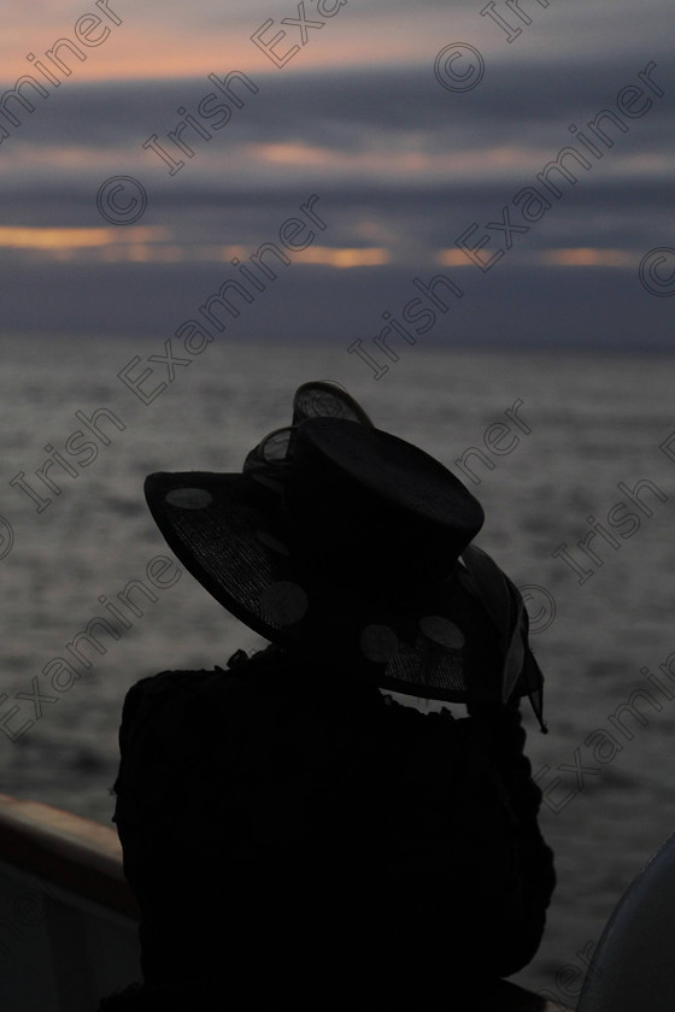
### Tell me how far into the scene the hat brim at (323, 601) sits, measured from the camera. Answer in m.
Close to 1.736 m.

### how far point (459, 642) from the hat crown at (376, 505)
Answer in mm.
approx 155 mm

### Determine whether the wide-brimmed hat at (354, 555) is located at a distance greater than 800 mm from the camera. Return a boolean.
true

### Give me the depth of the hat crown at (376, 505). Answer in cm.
About 173.5 cm from the camera.

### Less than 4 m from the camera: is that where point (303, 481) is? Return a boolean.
true

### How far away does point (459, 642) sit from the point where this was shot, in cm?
Around 176.3 cm.

